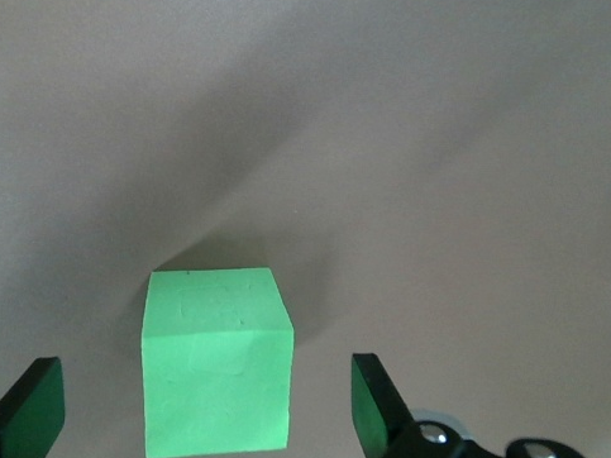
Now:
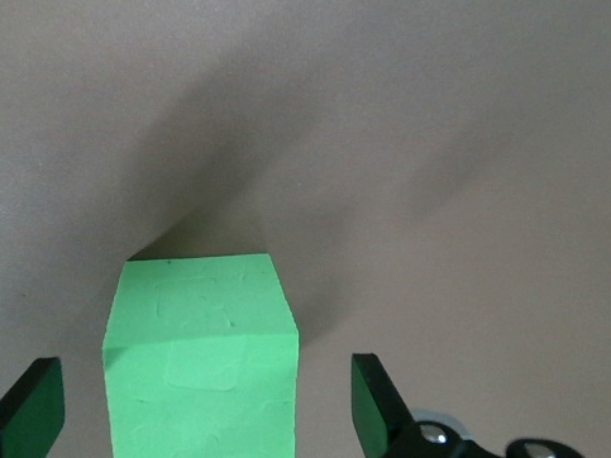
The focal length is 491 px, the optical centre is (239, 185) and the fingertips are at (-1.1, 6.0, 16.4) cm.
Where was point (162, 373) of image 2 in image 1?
[187, 360]
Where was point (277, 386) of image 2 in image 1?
[276, 372]
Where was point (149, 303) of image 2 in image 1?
[175, 304]
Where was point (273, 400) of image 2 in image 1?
[273, 384]
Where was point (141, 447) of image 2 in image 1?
[167, 419]
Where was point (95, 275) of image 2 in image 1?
[125, 281]
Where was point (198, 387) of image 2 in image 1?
[214, 372]
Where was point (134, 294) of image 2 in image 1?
[162, 297]
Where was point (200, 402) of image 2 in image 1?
[215, 384]
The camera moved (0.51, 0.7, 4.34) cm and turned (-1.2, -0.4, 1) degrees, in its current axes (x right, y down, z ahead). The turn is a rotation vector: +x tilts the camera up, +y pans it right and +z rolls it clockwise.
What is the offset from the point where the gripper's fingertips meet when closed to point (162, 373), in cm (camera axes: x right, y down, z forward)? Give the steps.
Same point in image 1: (187, 360)
Lens distortion: small
Without the rotation = (187, 360) rotated by (1.2, 0.4, -1) degrees = (194, 349)
Disparity in x = 194 − 162 = 32 px
Pixels from centre = 194 − 239 = -45 px
Depth = (focal length × move right − pixels from centre × move ahead) / disparity = (491 × 0.51 − (-45) × 4.34) / 32 = (250.41 − (-195.3)) / 32 = 445.71 / 32 = 13.9 cm
Right of the camera = (x − centre x) × depth / focal length = (162 − 239) × 13.9 / 491 = -2.2 cm
Down from the camera = (y − centre y) × depth / focal length = (373 − 185) × 13.9 / 491 = 5.3 cm
Offset = (right, down, depth) − fingertips = (-2.2, 5.3, 13.9) − (-1.1, 6.0, 16.4) = (-1.1, -0.7, -2.5) cm
Would closing now pinch that exact spot? yes
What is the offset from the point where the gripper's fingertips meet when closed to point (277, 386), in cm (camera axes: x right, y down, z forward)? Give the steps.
Same point in image 1: (276, 372)
Lens distortion: small
Without the rotation = (276, 372) rotated by (1.2, 0.4, -1) degrees = (282, 360)
Disparity in y = 360 − 386 = -26 px
Pixels from centre = 360 − 185 = 175 px
Depth = (focal length × move down − pixels from centre × move ahead) / disparity = (491 × 0.7 − 175 × 4.34) / (-26) = (343.7 − 759.5) / (-26) = -415.8 / (-26) = 16.0 cm
Right of the camera = (x − centre x) × depth / focal length = (277 − 239) × 16.0 / 491 = 1.2 cm
Down from the camera = (y − centre y) × depth / focal length = (386 − 185) × 16.0 / 491 = 6.5 cm
Offset = (right, down, depth) − fingertips = (1.2, 6.5, 16.0) − (-1.1, 6.0, 16.4) = (2.3, 0.5, -0.4) cm
Would closing now pinch that exact spot? maybe
